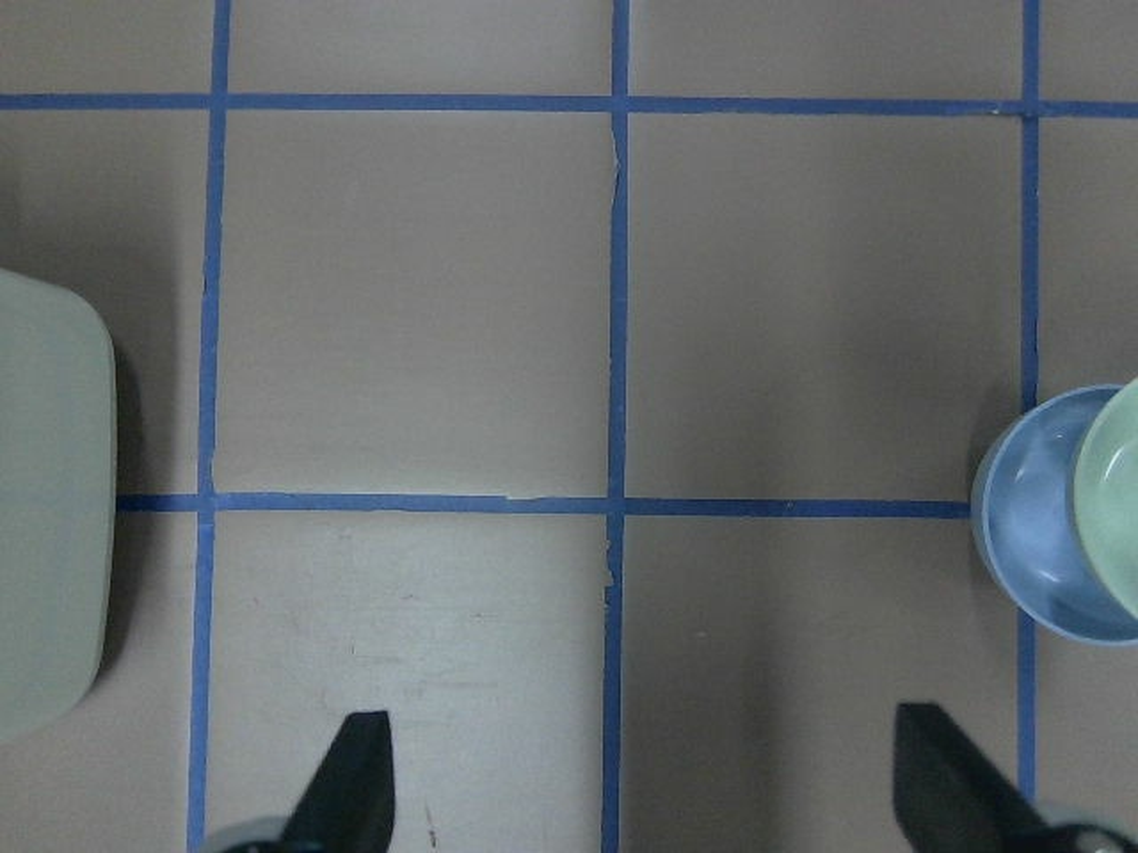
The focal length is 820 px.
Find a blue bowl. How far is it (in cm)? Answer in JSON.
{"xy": [1025, 534], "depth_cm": 47.5}
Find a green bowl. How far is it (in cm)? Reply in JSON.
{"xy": [1105, 496], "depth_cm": 42.0}
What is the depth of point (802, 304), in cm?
48.8
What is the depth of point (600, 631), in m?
0.482
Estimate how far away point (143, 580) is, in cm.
48.7
